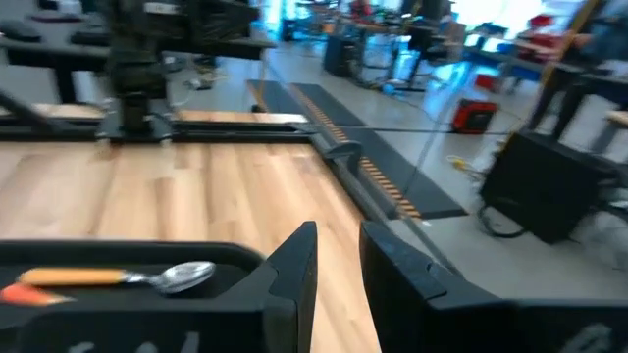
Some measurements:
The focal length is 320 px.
In camera coordinates, the point at (545,254) has a depth of 1955 millimetres.
The depth of the point at (431,239) is 1877 millimetres.
Out of the point at (389,241) and the point at (184,142), the one further from the camera is the point at (184,142).
